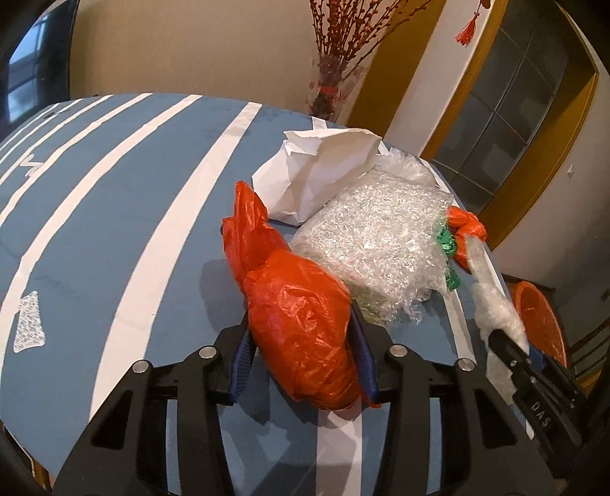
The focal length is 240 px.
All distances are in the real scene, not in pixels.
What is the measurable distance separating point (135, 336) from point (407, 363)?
0.458 ft

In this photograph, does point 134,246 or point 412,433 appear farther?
point 134,246

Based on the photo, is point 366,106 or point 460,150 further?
point 460,150

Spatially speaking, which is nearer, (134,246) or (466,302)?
(134,246)

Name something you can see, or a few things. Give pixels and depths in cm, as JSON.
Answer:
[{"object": "bubble wrap", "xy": [374, 244], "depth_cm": 14.7}, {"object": "crumpled orange bag", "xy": [301, 328], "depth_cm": 8.5}, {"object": "striped tabletop", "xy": [114, 214], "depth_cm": 15.1}]

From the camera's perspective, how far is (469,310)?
0.201 m

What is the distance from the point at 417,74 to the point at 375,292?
909 mm

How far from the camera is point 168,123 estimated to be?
0.889 ft

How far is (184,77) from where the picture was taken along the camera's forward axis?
0.638 metres

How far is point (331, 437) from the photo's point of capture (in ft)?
0.334

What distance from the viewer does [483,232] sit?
0.862 ft

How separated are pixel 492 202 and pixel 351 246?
6.077 ft

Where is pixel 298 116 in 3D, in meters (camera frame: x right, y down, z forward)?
(-0.011, -0.251, 0.401)

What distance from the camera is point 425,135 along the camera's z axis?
0.811m

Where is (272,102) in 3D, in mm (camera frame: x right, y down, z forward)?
(-119, -545, 753)

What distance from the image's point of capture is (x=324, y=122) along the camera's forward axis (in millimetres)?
422

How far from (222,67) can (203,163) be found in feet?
2.370

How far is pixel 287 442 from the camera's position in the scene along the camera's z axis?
0.311 ft
